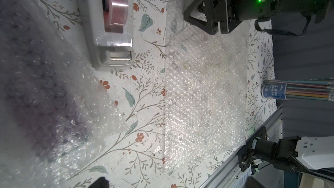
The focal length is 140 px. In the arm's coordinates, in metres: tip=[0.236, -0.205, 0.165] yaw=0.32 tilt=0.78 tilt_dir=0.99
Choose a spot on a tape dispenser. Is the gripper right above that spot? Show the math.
Tape dispenser: at (111, 22)
Spot straight below the gripper: (115, 138)
Gap right in the image ≈ -0.015 m
Gap up in the image ≈ 0.138 m
Image right, in the arm's axes = (cos(yaw), sin(yaw)) = (cos(0.32), sin(0.32)) = (0.949, 0.315)
Image up, in the arm's axes = (-sin(yaw), cos(yaw)) = (-0.315, 0.949)
Move = gap right × image right + gap up × image up = -0.015 × (0.949, 0.315) + 0.138 × (-0.315, 0.949) = (-0.058, 0.126) m
Target = tip + move = (0.236, -0.205) + (-0.058, 0.126) = (0.178, -0.079) m
Distance to move = √((-0.058)² + 0.126²) = 0.139 m
Lined up (within 0.02 m)? 0.139 ≥ 0.02, so no
